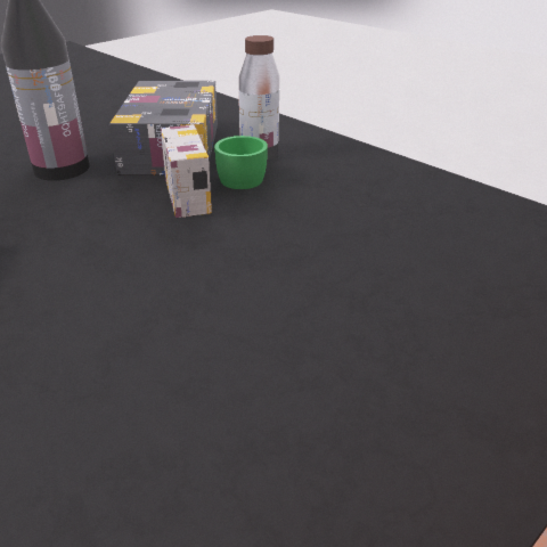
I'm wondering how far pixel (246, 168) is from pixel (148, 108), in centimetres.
around 14.1cm
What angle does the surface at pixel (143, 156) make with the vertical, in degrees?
around 0°
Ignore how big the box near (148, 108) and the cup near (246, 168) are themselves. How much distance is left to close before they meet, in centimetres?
around 1.3cm
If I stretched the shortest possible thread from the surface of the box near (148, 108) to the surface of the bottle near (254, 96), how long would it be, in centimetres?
around 3.3cm
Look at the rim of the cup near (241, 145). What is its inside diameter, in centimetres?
around 4.6cm
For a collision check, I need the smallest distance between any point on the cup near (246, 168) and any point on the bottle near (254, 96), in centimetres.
around 2.3cm
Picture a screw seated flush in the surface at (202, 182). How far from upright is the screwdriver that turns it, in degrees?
around 90°
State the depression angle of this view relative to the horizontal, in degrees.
around 36°
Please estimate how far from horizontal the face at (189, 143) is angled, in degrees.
around 0°
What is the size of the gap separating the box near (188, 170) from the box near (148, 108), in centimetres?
around 0.4cm
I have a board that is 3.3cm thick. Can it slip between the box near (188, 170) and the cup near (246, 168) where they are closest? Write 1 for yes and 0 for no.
0
